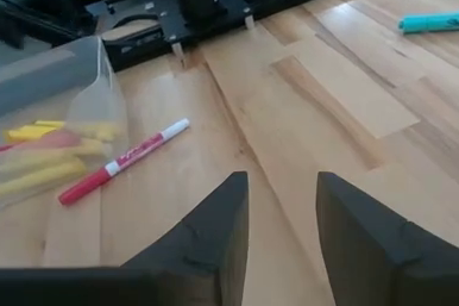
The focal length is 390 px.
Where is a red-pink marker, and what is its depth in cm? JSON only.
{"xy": [102, 175], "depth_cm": 35.1}
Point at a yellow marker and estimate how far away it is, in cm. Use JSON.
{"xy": [68, 169], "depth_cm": 36.6}
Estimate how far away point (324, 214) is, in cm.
9.7
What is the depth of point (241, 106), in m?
0.39
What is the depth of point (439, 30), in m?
0.41
